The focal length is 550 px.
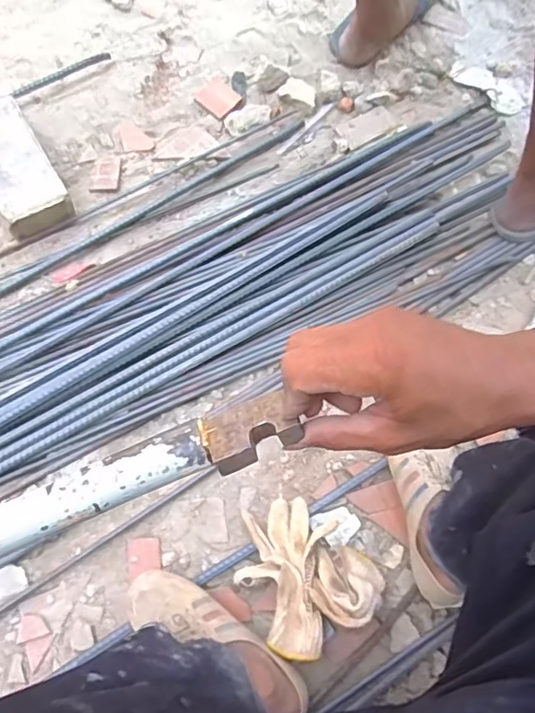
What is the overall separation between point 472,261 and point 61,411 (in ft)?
2.22

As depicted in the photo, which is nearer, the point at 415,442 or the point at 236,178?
the point at 415,442

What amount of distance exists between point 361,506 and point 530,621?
0.36 meters

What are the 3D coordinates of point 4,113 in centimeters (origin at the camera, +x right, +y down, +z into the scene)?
(-43.7, -40.2, 90.3)

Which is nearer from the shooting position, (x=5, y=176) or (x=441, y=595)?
(x=441, y=595)

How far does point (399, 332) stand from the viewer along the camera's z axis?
0.902ft

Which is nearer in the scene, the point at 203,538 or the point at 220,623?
the point at 220,623

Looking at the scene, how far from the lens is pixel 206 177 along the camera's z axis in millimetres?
967

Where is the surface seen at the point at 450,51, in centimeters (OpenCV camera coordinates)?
(35.5, -59.2, 106.6)

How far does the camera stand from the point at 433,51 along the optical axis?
42.05 inches

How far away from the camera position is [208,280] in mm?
843

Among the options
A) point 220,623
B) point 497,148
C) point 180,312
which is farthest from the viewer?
point 497,148

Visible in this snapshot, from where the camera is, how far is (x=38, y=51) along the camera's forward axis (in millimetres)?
1037

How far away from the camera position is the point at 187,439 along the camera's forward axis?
0.32 metres

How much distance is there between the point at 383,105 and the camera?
1017mm

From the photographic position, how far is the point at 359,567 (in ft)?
2.29

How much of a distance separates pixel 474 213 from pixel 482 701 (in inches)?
29.54

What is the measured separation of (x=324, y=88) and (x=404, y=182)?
25.2 cm

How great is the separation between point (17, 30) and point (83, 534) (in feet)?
3.12

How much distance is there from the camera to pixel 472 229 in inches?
36.08

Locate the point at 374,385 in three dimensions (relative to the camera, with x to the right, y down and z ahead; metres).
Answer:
(0.052, 0.014, 0.268)

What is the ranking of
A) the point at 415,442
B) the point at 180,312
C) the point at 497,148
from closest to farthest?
1. the point at 415,442
2. the point at 180,312
3. the point at 497,148

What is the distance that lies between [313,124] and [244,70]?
0.17 metres
